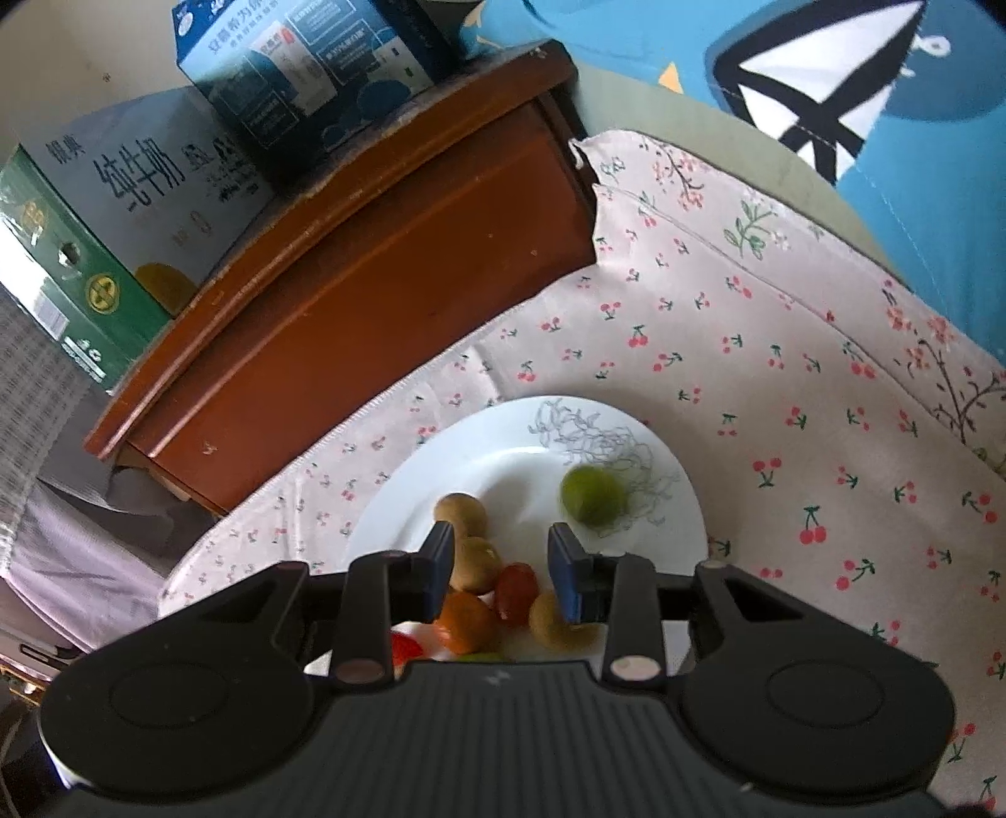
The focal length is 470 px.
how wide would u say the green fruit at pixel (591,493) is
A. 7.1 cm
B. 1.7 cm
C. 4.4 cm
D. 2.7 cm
D
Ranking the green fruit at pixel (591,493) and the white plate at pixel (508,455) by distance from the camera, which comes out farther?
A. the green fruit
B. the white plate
B
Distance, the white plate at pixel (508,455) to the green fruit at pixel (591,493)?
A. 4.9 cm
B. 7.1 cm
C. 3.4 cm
B
